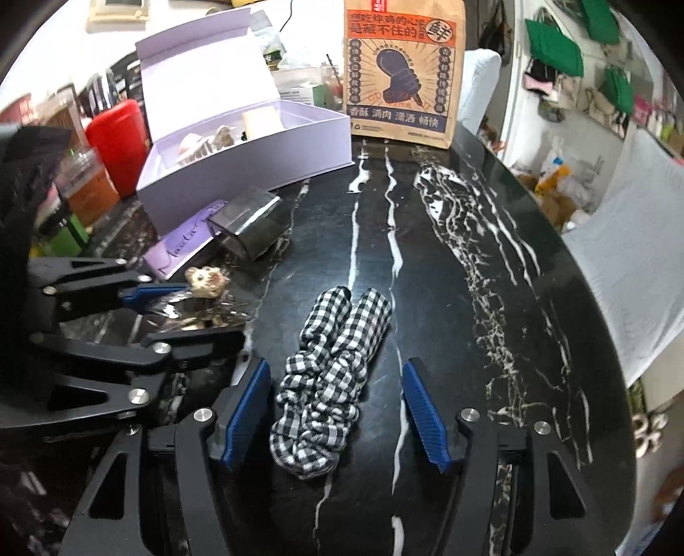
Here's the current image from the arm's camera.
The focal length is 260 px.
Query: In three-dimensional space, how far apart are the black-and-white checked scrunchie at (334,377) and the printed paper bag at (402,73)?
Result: 0.351 metres
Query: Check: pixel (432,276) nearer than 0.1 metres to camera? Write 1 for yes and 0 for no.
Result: 0
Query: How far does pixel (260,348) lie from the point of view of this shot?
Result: 0.138 metres
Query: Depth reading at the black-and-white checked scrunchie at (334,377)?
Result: 0.099 metres
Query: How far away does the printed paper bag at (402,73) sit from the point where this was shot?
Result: 0.241 metres
